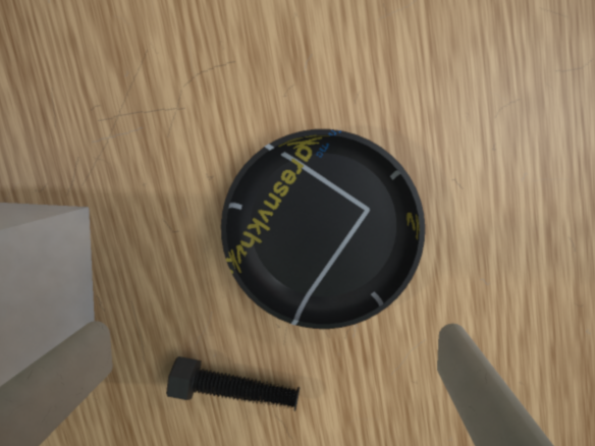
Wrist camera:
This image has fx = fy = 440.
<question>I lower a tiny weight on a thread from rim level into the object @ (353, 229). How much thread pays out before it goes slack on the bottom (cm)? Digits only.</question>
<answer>1.2</answer>
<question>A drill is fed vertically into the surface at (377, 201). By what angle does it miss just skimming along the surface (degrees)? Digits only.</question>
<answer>90</answer>
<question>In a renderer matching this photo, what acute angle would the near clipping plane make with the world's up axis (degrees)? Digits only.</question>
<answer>78</answer>
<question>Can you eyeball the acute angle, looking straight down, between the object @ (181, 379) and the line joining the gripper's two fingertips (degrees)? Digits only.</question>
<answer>10</answer>
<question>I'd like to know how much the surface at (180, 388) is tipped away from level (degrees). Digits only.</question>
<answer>0</answer>
